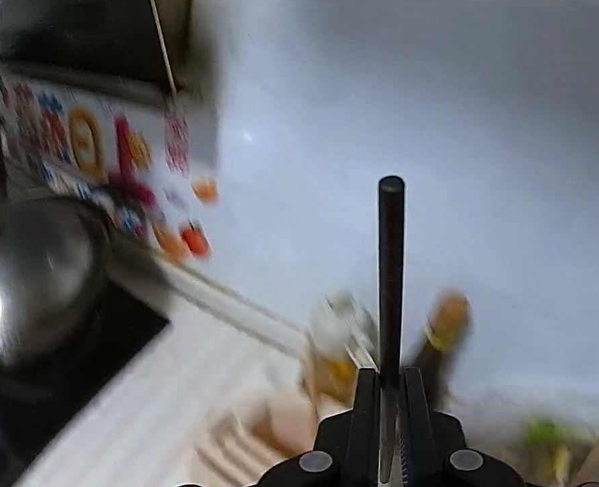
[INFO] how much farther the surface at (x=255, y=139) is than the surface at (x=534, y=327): 7.6 cm.
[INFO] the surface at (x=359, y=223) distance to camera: 45.4 cm.
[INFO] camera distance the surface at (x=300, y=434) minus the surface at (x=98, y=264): -20.8 cm.
